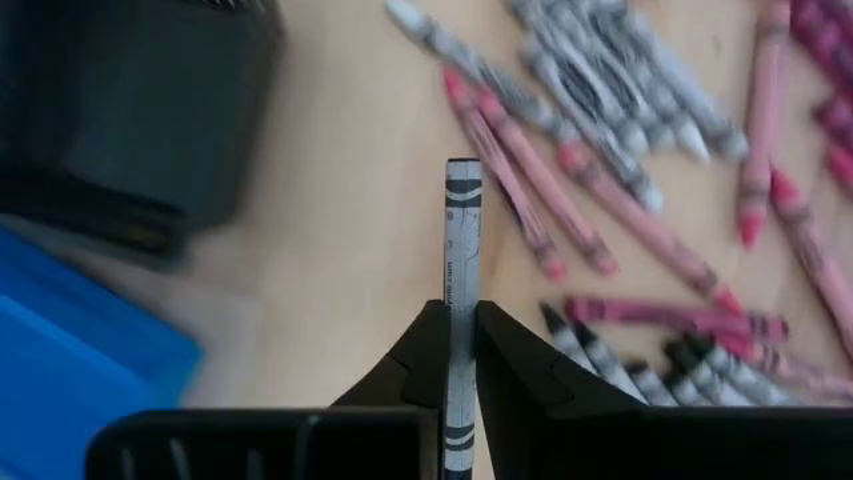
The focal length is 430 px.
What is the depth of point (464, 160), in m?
0.101
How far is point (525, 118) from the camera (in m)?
0.167
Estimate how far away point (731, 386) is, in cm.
16.0
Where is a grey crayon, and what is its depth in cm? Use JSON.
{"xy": [623, 166], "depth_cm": 16.3}
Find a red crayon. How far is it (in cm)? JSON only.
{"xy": [695, 320], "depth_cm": 16.2}
